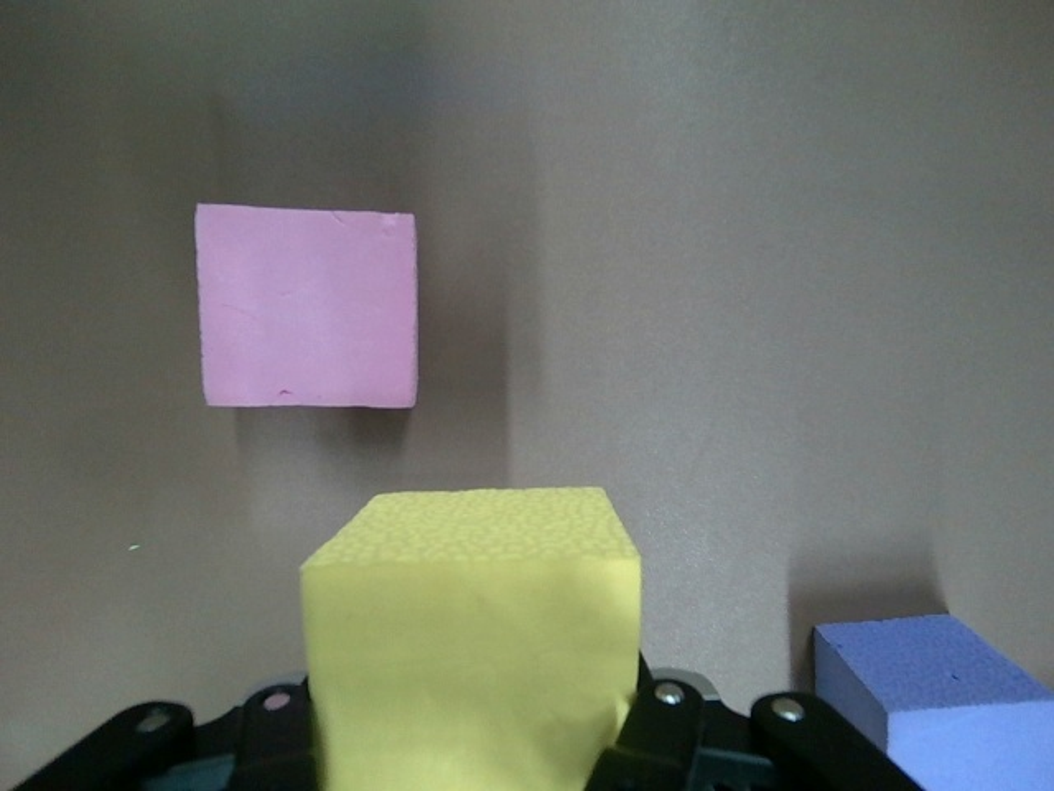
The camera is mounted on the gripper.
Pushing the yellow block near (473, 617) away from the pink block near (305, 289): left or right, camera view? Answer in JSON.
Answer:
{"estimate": "right"}
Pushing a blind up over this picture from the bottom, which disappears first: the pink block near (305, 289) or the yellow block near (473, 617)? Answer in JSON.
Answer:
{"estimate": "the yellow block"}
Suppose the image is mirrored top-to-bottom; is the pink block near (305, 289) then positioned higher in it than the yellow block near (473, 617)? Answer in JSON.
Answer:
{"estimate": "no"}
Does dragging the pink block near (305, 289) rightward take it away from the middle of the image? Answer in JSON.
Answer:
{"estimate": "no"}
